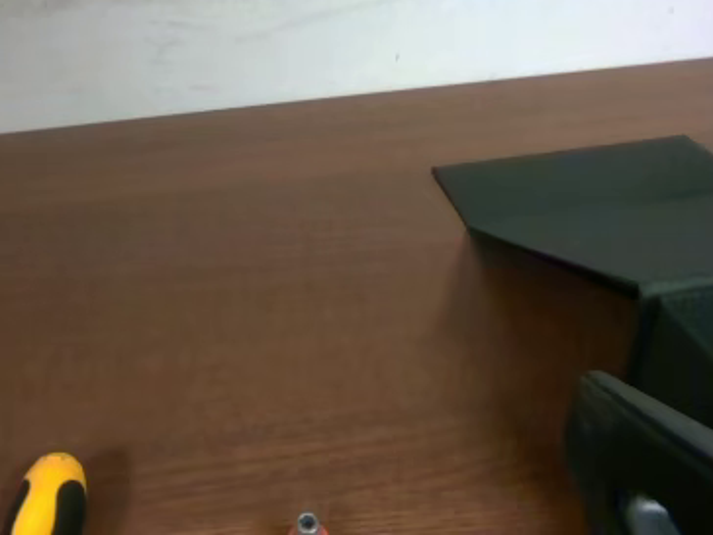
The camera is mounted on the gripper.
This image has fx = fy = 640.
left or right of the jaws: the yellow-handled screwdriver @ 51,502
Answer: Easy: left.
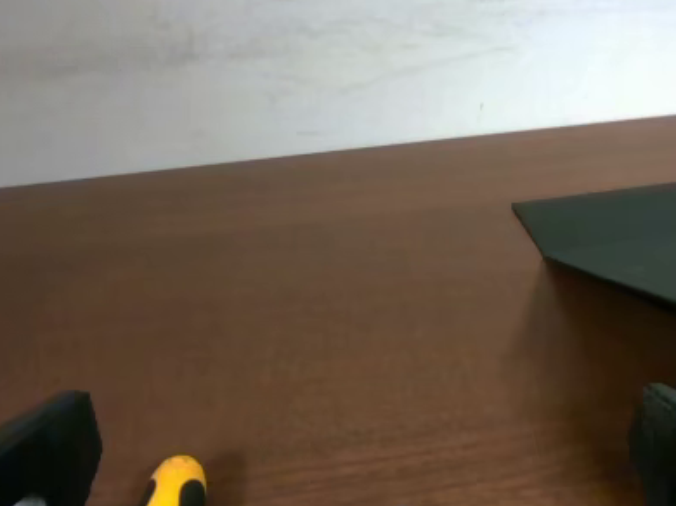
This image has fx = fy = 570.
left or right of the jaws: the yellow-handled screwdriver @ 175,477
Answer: Easy: left.
